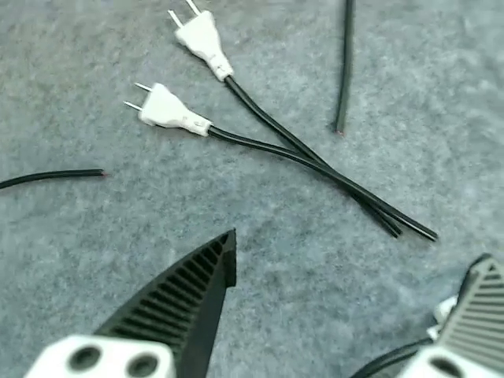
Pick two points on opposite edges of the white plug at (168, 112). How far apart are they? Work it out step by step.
Actual span ≈ 1.9 cm
Edge pixels: (159, 125), (179, 99)
Span in the image = √((179 - 159)² + (125 - 99)²) = 33 px
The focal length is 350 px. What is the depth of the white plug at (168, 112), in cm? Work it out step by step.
Depth = focal length × actual span / span in the image = 350 × 1.9 / 33 = 20.2 cm
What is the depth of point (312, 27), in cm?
20.5
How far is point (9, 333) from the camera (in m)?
0.204
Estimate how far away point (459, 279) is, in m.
0.168
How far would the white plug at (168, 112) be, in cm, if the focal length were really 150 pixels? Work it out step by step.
Depth = focal length × actual span / span in the image = 150 × 1.9 / 33 = 8.6 cm
